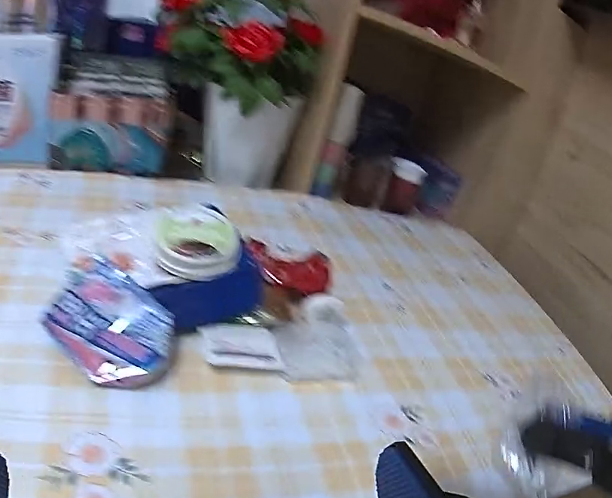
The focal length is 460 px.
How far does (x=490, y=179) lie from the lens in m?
0.952

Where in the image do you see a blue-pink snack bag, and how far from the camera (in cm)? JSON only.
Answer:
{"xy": [110, 328], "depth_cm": 35.2}

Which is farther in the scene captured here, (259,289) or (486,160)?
(486,160)

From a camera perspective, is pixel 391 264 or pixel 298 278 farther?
pixel 391 264

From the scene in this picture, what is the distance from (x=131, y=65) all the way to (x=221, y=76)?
0.773 ft

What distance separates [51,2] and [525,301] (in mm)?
1013

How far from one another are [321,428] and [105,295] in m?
0.218

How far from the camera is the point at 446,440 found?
409 mm

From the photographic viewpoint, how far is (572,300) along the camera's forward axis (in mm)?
843

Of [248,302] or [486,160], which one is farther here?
[486,160]

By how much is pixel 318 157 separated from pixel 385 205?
0.204 meters

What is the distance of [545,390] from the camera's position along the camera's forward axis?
1.806 feet

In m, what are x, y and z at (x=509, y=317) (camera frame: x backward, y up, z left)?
(-0.695, -0.096, -0.334)

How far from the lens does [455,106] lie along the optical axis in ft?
3.468

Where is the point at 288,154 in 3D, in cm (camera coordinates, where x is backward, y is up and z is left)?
(-86.8, 17.9, 2.8)

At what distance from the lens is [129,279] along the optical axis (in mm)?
379

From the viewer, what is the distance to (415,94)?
1.147m

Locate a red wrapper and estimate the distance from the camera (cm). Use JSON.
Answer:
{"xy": [294, 271], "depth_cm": 50.1}

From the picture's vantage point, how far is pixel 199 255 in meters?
0.421

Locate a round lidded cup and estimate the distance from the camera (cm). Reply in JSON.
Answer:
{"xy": [196, 245], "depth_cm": 42.9}
